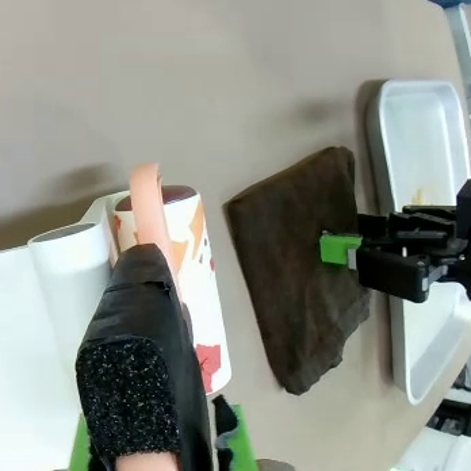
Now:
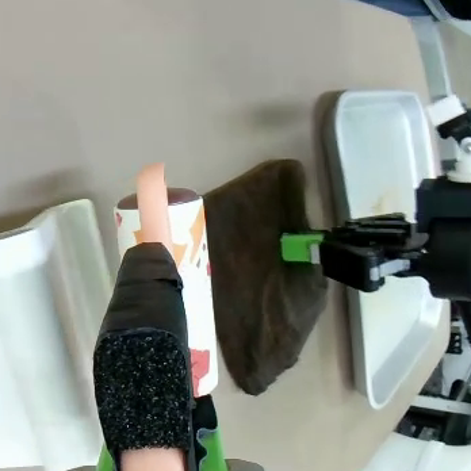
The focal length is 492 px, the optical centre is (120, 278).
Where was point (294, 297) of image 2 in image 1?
[337, 294]
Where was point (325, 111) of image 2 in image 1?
[367, 101]
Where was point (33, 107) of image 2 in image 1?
[79, 93]
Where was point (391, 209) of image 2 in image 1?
[429, 202]
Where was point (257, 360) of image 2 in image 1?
[301, 359]
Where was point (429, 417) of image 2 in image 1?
[454, 409]
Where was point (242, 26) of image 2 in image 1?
[286, 13]
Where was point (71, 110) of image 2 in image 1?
[117, 97]
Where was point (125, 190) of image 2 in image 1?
[173, 180]
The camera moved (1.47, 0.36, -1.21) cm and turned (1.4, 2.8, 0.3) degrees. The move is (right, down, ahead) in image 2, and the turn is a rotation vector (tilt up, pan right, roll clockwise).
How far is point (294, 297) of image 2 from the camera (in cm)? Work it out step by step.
Match in image 1: (337, 294)
Lens distortion: too large to triangulate
Depth by eye ≈ 40.6 cm
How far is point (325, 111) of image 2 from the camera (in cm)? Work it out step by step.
Match in image 1: (367, 101)
Lens distortion: too large to triangulate
Depth by eye ≈ 45.9 cm
